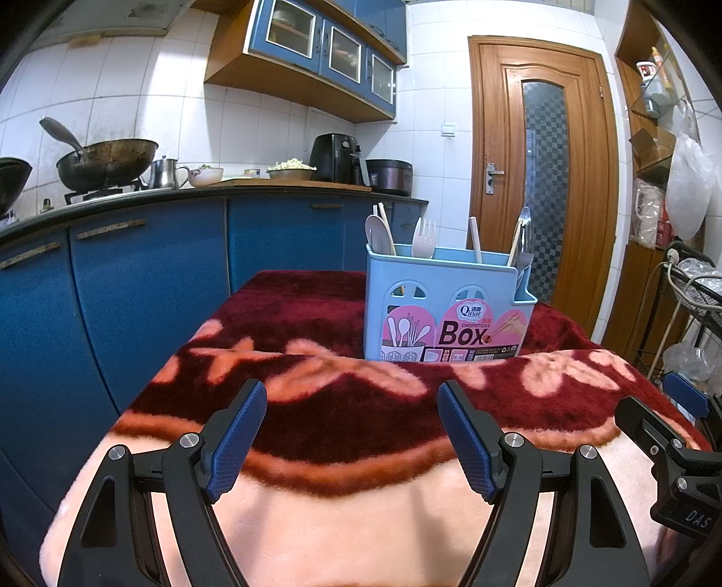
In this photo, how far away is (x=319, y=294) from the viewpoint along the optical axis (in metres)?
0.444

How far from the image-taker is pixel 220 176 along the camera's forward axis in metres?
0.757

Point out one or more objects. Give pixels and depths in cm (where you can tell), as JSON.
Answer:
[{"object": "light blue utensil box", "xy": [444, 307], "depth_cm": 25.2}, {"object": "wok", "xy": [105, 160]}, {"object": "white fork", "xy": [422, 237], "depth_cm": 28.7}]

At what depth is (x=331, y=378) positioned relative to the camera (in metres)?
0.237

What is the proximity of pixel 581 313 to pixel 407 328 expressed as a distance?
1511mm

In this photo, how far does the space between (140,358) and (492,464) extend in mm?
653

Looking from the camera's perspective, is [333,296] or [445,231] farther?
[445,231]

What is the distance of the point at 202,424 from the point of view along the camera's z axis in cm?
17.1

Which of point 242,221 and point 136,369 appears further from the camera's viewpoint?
point 242,221

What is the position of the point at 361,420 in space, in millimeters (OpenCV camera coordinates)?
(5, 80, 191)

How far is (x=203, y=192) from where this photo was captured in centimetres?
49.9

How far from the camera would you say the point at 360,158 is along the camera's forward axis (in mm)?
1151

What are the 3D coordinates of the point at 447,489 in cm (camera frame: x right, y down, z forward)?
(5.5, 10.7, 13.4)

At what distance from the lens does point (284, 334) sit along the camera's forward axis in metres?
0.326

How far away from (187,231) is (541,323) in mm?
692

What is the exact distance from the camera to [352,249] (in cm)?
106.3

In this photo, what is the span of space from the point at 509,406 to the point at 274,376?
20.5 centimetres

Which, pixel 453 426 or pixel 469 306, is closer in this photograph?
pixel 453 426
